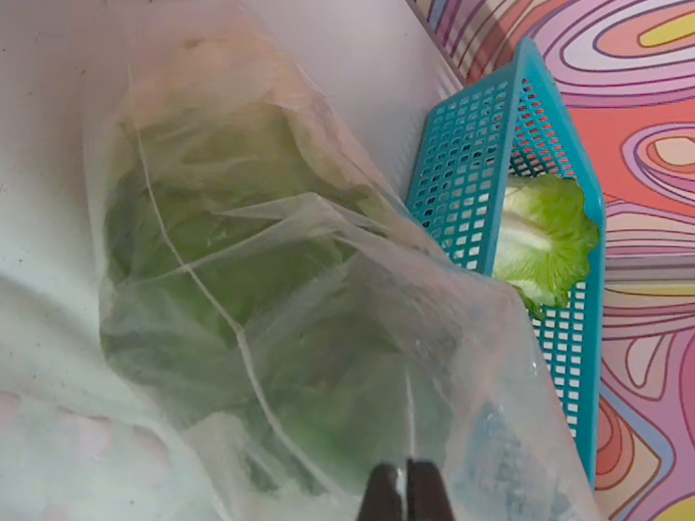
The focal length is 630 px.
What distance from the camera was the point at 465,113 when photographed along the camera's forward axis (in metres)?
0.52

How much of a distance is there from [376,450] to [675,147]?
702 millimetres

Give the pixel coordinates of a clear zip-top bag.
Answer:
(323,335)

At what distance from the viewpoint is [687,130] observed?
2.225 feet

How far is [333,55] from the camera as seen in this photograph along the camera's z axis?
0.46m

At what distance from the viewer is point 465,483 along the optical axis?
14.5 centimetres

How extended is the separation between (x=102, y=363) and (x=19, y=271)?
0.185ft

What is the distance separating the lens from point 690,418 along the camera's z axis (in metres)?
0.86

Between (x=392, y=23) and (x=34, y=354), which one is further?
(x=392, y=23)

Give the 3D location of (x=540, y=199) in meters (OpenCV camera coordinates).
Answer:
(0.179, -0.053, 0.564)

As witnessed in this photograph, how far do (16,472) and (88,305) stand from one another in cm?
6.6

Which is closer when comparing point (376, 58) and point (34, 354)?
point (34, 354)

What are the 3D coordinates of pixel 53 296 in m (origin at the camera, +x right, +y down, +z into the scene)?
(-0.127, 0.013, 0.292)

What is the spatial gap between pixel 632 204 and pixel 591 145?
14.6cm

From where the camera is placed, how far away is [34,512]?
28.8cm

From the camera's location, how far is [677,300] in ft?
3.05

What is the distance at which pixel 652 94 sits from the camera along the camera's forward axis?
0.64 m
